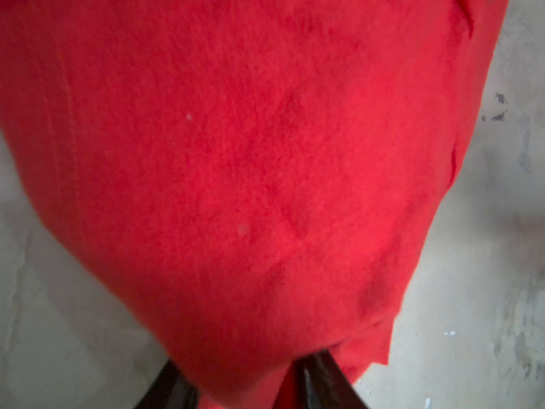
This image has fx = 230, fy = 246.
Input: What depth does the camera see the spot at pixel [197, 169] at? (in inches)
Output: 2.7 inches
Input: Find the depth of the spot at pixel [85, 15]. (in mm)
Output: 59 millimetres
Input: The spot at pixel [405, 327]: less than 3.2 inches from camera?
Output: nope
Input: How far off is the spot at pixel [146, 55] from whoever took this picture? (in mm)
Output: 62 millimetres
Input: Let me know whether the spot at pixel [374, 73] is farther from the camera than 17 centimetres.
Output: nope
